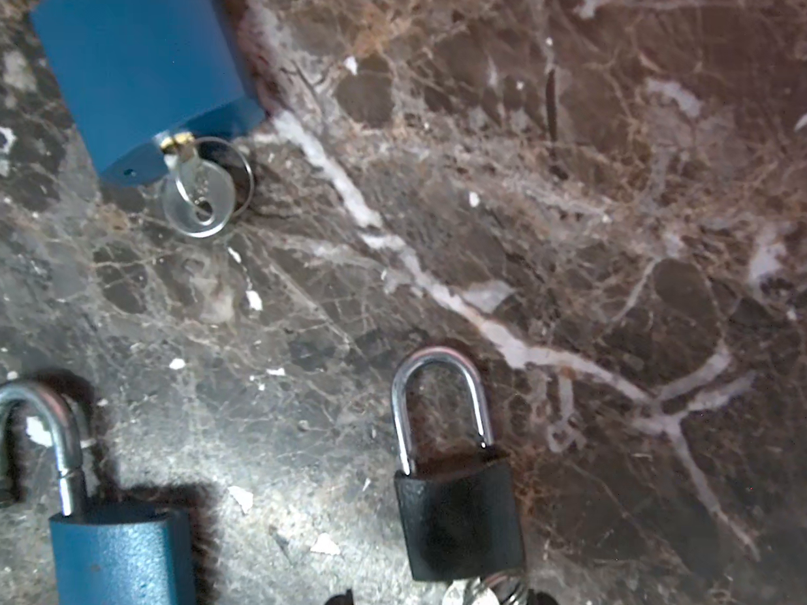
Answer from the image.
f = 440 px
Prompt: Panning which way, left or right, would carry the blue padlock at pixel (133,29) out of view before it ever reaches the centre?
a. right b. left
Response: a.

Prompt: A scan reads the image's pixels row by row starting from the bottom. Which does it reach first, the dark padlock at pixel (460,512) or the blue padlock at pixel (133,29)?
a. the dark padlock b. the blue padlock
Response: a.

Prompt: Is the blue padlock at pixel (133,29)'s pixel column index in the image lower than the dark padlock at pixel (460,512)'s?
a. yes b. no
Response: a.

